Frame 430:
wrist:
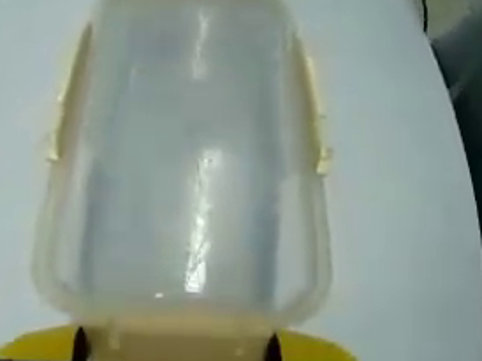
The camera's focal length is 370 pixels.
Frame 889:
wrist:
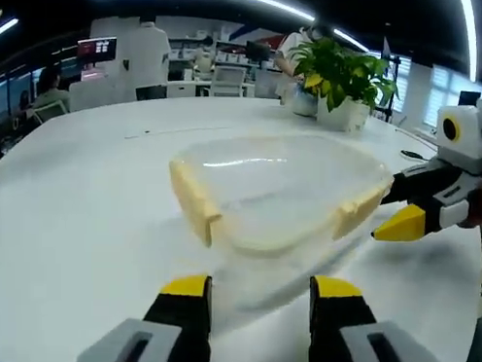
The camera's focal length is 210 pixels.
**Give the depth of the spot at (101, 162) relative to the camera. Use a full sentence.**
From the lens, the spot at (101, 162) is about 0.28m away.

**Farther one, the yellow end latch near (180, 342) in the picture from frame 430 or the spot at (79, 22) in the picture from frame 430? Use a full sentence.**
Seen from the camera, of the yellow end latch near (180, 342) in the picture from frame 430 and the spot at (79, 22) in the picture from frame 430 the further one is the spot at (79, 22) in the picture from frame 430.

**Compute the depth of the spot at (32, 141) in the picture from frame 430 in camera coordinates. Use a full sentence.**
The range from the camera to the spot at (32, 141) in the picture from frame 430 is 0.22m.

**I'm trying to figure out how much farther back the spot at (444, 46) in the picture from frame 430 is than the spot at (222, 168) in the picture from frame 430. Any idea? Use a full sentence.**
With the spot at (222, 168) in the picture from frame 430 set to zero depth, the spot at (444, 46) in the picture from frame 430 sits at 0.13m.

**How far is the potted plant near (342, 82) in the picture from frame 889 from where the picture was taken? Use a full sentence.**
Along the camera's viewing axis, the potted plant near (342, 82) in the picture from frame 889 is 0.52m out.

